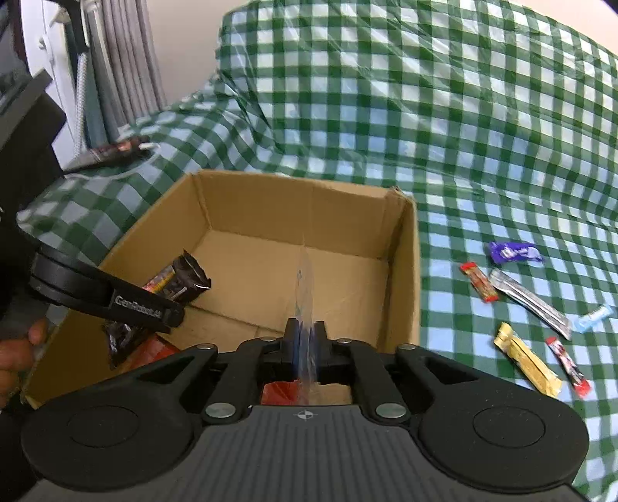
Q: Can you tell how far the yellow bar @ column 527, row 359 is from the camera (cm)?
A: Its depth is about 25 centimetres.
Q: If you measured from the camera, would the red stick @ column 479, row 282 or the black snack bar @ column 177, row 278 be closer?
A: The black snack bar is nearer the lens.
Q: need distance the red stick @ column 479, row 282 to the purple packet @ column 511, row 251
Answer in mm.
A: roughly 87 millimetres
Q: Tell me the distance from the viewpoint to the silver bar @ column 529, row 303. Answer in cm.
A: That's 32 centimetres.
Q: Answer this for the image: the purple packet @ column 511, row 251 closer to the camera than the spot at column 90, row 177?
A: nope
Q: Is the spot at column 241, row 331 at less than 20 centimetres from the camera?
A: nope
